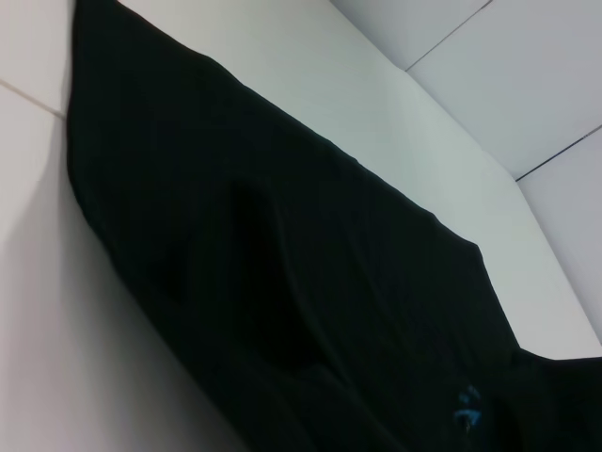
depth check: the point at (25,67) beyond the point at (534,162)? nope
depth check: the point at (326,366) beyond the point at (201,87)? nope
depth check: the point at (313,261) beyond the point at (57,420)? yep
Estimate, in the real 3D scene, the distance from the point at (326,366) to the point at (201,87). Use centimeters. About 21.3 centimetres.
